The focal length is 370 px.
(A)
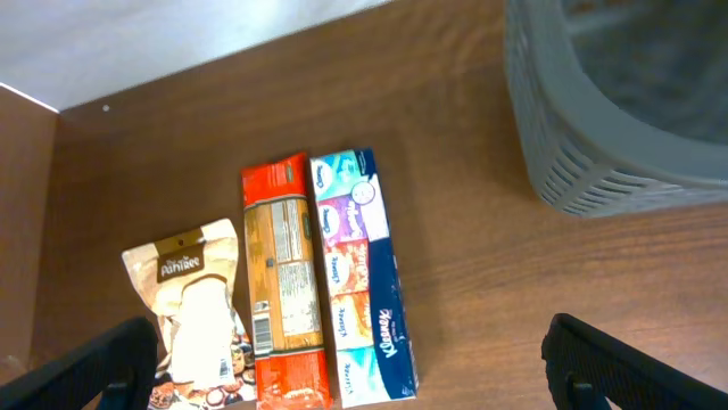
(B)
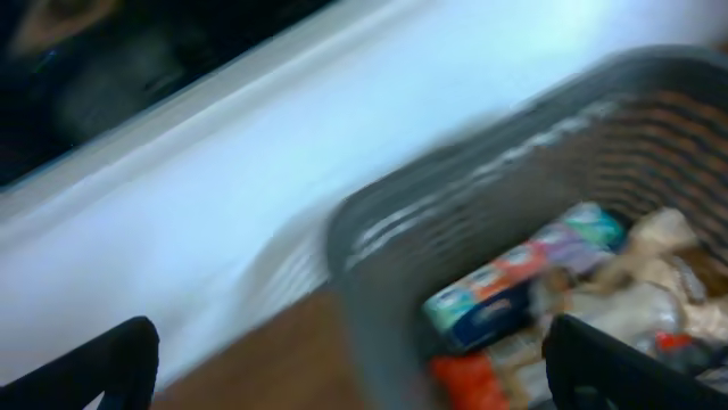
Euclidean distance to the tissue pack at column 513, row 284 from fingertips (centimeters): 43.1
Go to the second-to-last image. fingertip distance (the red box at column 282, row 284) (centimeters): 35.9
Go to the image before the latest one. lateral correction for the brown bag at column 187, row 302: left
